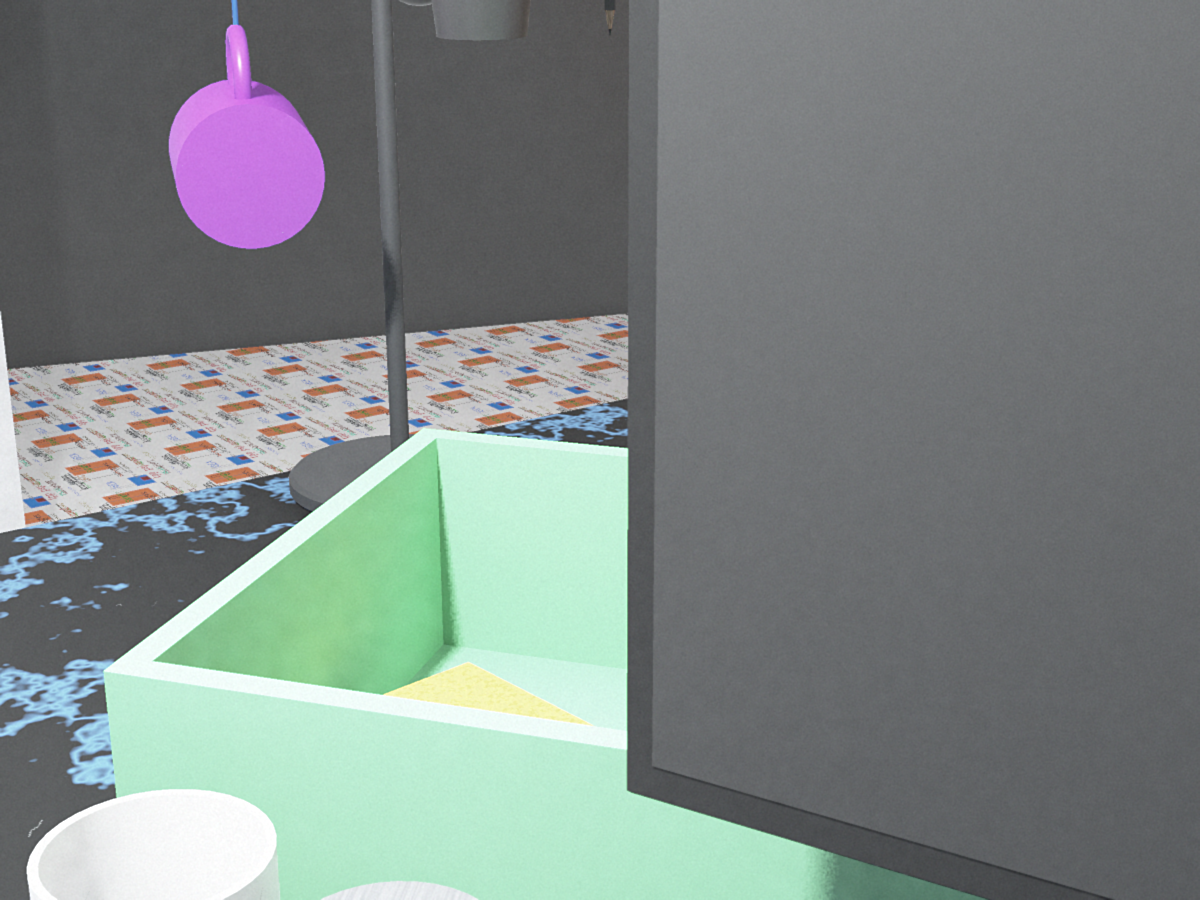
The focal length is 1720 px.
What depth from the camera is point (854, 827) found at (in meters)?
0.476

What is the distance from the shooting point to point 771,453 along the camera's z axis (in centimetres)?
45.6

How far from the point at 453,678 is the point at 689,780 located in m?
0.317

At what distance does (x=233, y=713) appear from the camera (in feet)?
2.034

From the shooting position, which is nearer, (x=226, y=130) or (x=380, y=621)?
(x=380, y=621)

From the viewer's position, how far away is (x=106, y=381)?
3.534 metres

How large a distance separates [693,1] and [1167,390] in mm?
150

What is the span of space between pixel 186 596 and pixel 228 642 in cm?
31.2

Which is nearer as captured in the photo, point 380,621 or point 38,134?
point 380,621

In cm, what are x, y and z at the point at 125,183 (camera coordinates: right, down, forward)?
(-98.8, -55.5, 358.6)

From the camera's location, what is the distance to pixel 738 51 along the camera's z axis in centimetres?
42.9

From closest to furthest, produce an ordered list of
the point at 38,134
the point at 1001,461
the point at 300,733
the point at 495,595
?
the point at 1001,461, the point at 300,733, the point at 495,595, the point at 38,134

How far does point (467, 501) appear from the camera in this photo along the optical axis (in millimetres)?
894

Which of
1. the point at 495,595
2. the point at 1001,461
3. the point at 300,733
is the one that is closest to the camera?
the point at 1001,461

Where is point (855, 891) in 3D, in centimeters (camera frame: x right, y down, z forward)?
(8.4, 14.5, 56.6)

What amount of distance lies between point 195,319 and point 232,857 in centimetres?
323.8

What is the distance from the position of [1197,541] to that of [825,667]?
0.107 meters

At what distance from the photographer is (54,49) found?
346.1 centimetres

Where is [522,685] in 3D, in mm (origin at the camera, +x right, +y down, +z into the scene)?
(-40, 120, 879)

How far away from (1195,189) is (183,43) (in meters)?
3.400

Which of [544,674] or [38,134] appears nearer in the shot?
[544,674]

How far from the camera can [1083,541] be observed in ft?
1.371

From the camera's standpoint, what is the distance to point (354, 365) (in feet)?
11.954
